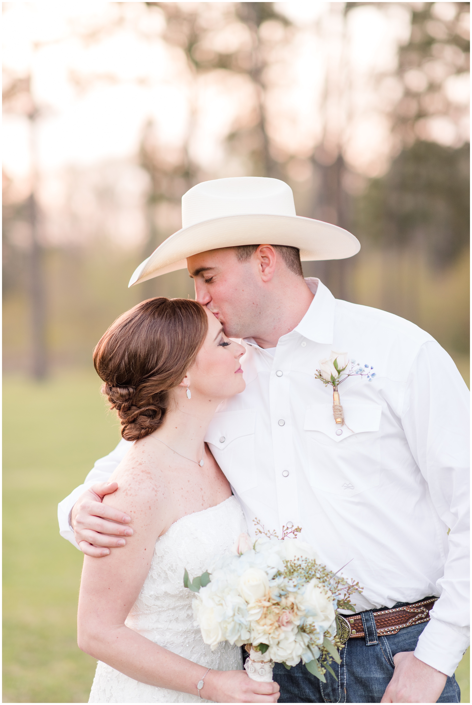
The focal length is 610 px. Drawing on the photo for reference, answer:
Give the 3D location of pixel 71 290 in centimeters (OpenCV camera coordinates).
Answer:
(-732, -278, 2717)

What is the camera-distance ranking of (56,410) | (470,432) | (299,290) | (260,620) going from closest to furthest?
(260,620) < (470,432) < (299,290) < (56,410)

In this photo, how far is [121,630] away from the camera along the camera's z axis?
233cm

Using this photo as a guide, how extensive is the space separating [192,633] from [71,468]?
11.7m

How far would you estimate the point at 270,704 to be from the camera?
7.12ft

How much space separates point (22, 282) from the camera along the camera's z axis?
26.0 metres

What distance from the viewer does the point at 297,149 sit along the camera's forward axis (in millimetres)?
21234

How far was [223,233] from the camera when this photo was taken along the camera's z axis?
9.14 ft

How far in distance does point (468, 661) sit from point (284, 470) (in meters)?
3.72

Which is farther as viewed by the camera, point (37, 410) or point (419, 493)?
point (37, 410)

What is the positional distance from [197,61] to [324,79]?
14.9ft

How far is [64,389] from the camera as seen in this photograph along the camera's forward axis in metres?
23.3

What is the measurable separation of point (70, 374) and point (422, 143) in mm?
16321

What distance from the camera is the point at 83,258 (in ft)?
87.1

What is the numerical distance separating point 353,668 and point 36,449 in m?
14.3

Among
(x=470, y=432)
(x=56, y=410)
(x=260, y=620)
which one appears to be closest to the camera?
(x=260, y=620)

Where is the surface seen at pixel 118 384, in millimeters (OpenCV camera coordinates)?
(-522, 143, 2709)

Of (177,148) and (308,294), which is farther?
(177,148)

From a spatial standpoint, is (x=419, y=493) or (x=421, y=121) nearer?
(x=419, y=493)

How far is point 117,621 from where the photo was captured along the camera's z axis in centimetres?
233

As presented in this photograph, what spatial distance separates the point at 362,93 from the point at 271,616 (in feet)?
70.0

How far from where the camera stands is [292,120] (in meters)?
20.9

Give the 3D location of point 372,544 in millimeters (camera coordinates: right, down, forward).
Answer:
(574, 804, 2557)
